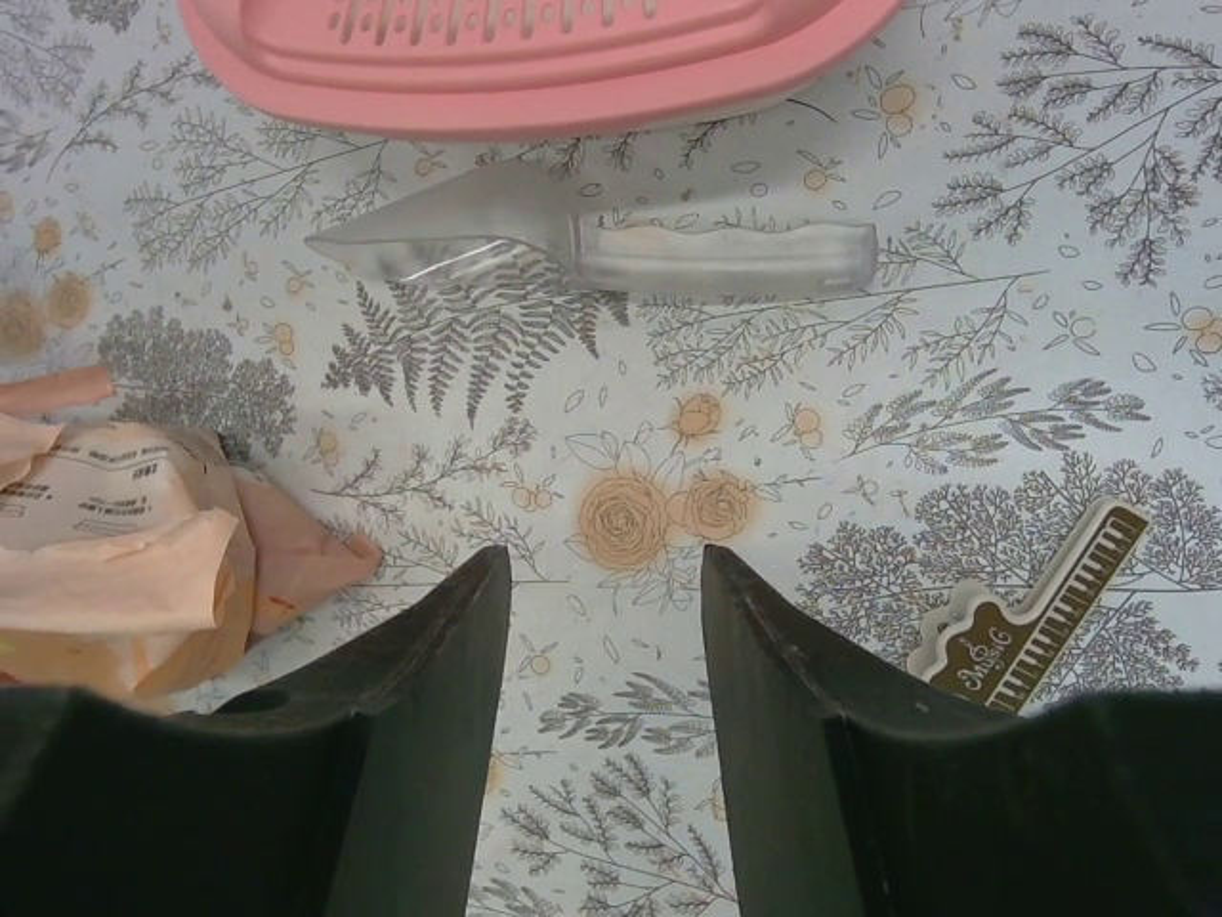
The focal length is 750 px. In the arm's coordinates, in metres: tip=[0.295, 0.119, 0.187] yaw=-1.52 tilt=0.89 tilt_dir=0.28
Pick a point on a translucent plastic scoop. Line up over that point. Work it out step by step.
Translucent plastic scoop: at (451, 234)
Going straight down, the gripper lands at: (725, 506)
Offset right in the picture ≈ -0.093 m
Offset up in the picture ≈ 0.104 m
Picture right, in the arm's axes = (cos(yaw), sin(yaw)) = (cos(-1.52), sin(-1.52)) = (0.051, -0.999)
Picture up, in the arm's axes = (-sin(yaw), cos(yaw)) = (0.999, 0.051)
Move = offset right × picture right + offset up × picture up = -0.093 × (0.051, -0.999) + 0.104 × (0.999, 0.051) = (0.099, 0.098) m
Target = tip + move = (0.295, 0.119) + (0.099, 0.098) = (0.394, 0.217) m
Length of the move = √(0.099² + 0.098²) = 0.139 m
Already lined up (within 0.02 m)? 0.139 ≥ 0.02, so no
